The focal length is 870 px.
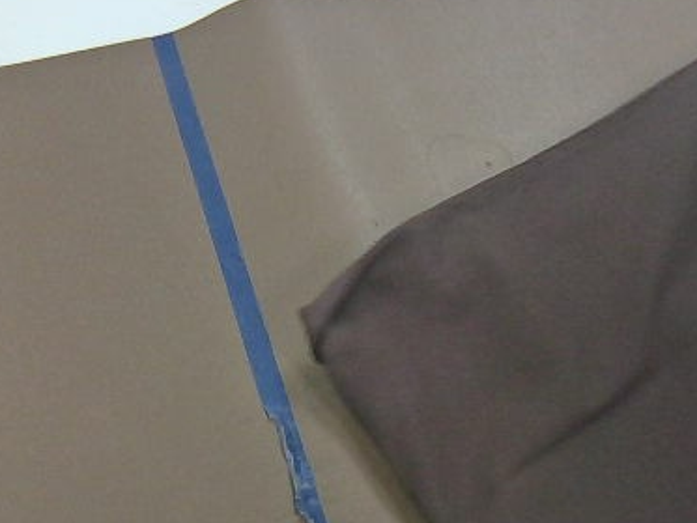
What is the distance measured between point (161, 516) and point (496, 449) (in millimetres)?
124

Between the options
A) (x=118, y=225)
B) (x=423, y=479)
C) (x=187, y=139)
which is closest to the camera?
(x=423, y=479)

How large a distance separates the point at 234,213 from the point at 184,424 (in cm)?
9.5

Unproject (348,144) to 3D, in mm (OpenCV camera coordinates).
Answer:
(0, -52, 394)

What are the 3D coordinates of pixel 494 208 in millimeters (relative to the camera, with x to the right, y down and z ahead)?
(63, -23, 377)

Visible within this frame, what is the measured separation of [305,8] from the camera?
437 mm

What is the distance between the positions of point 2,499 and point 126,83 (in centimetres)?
19.4

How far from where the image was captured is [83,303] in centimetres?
35.2

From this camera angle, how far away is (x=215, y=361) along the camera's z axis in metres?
0.34

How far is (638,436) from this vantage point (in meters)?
0.32

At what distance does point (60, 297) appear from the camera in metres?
0.35

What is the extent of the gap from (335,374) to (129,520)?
91 mm

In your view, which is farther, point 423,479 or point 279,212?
point 279,212

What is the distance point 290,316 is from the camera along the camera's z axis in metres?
0.35

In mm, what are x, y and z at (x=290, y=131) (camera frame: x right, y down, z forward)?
(-26, -58, 398)

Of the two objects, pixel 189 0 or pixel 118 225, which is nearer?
pixel 118 225

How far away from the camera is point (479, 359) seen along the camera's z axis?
1.115 ft

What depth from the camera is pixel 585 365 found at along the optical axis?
13.35 inches

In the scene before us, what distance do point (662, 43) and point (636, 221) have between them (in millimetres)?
109

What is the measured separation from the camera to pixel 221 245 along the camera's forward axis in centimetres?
36.6

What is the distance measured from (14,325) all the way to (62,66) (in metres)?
0.13

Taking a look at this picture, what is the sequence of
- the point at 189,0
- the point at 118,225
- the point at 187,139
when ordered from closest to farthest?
the point at 118,225
the point at 187,139
the point at 189,0

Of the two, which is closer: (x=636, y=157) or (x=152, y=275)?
(x=152, y=275)
